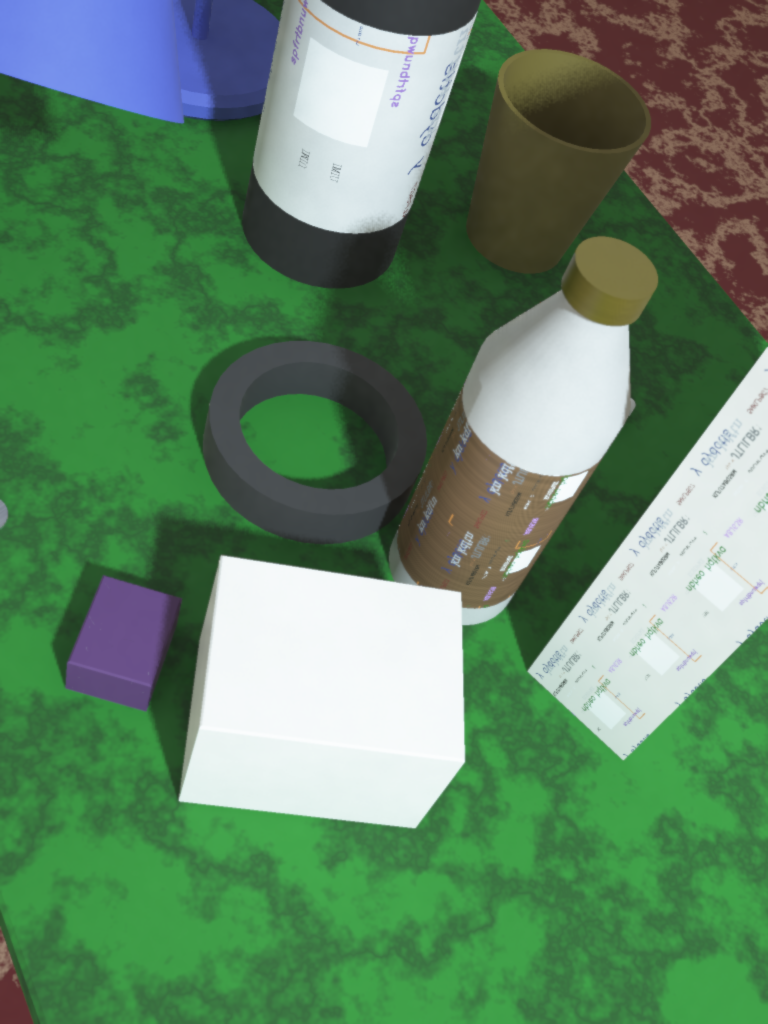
What's the distance to the bottle near (526, 433) from the camera position? about 42.4cm
What's the distance to point (597, 480) from the camera position? about 60.2cm
What's the distance to the block near (123, 643) from the camera position? about 45.8cm
What's the distance to the cup near (546, 171) from the camera position? about 61.3cm
What's the distance to point (348, 563) from the camera position? about 53.4cm
What's the distance to point (635, 559) from the camera position? about 44.0cm
